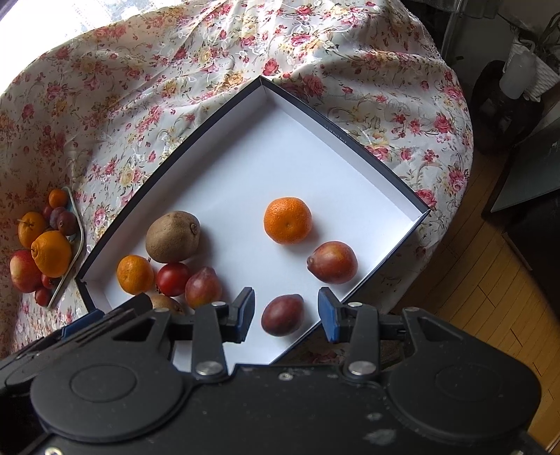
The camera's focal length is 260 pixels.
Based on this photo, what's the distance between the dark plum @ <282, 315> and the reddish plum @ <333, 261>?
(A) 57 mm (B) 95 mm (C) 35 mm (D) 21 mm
(A) 57 mm
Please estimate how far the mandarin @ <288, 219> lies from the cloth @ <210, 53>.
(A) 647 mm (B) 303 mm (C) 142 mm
(B) 303 mm
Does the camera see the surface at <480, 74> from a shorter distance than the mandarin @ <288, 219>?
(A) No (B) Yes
(A) No
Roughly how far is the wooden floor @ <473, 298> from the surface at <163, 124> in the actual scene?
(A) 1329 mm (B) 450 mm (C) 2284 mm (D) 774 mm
(D) 774 mm
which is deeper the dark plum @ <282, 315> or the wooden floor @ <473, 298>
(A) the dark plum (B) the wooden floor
(B) the wooden floor
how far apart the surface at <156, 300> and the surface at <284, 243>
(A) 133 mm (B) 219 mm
(A) 133 mm
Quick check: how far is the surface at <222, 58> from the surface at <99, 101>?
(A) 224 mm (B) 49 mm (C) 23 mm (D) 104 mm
(A) 224 mm
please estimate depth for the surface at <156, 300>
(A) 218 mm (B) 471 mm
(A) 218 mm
